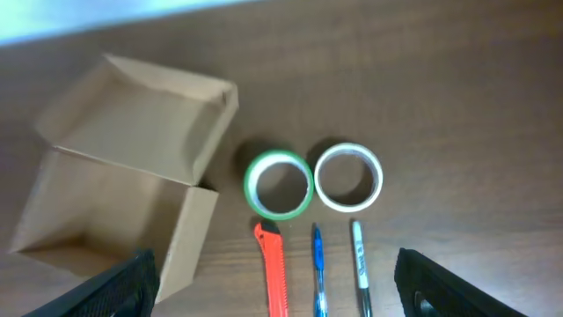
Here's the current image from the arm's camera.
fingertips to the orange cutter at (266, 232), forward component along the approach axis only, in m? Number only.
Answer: 0.241
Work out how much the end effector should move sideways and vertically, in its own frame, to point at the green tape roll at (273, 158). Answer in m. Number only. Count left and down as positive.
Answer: [0.010, 0.087]
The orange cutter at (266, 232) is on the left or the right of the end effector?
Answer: left
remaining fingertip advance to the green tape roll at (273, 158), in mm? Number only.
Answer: 274
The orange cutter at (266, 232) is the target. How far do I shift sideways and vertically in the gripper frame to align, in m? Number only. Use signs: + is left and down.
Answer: [0.018, 0.184]
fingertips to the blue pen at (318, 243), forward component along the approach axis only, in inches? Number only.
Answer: 9.2
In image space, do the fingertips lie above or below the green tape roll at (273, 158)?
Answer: below
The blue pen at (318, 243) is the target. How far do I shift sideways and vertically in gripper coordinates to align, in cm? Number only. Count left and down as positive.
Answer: [-5.1, 19.5]
